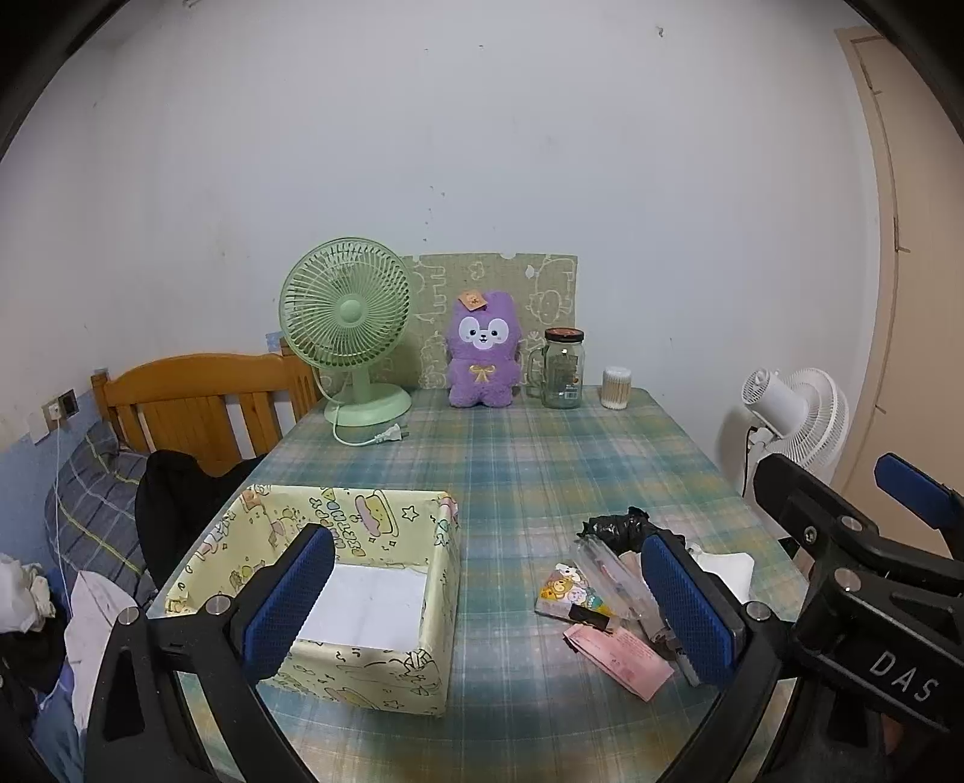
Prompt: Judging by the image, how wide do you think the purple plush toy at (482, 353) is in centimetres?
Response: 13.0 centimetres

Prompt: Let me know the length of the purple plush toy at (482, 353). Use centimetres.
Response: 21.6 centimetres

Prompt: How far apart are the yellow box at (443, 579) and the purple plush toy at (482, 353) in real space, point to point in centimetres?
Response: 48.6 centimetres

